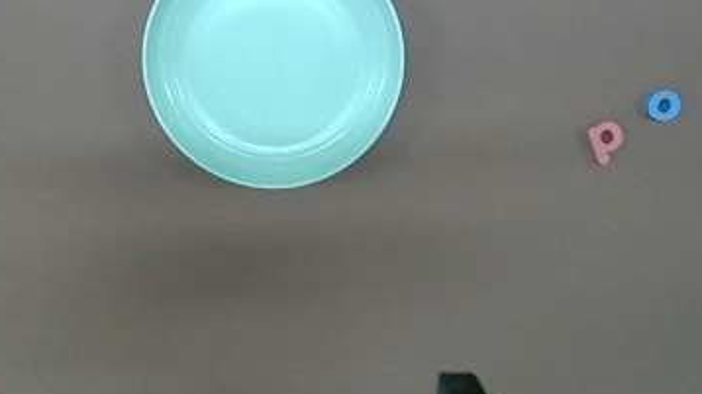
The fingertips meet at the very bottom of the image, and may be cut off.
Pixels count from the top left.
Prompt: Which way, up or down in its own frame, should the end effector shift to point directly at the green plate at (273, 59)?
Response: up

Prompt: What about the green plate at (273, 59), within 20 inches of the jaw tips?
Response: yes

